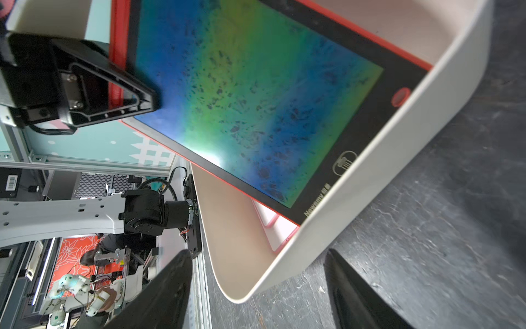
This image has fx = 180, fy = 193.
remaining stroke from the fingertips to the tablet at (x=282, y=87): 7.9 centimetres
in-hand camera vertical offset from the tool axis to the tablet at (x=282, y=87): Up: 7.2 centimetres
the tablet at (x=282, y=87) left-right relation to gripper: Right
